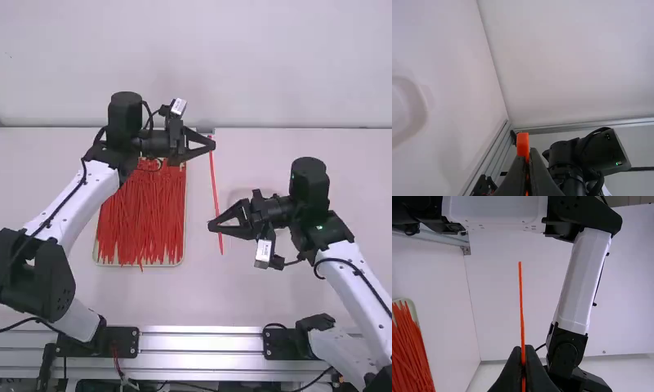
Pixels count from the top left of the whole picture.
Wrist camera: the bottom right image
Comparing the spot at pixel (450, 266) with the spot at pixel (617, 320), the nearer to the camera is the spot at pixel (450, 266).
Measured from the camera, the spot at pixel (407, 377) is 403 mm away.
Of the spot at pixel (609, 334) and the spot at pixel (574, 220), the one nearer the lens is the spot at pixel (574, 220).
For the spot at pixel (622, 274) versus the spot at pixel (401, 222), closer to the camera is the spot at pixel (401, 222).
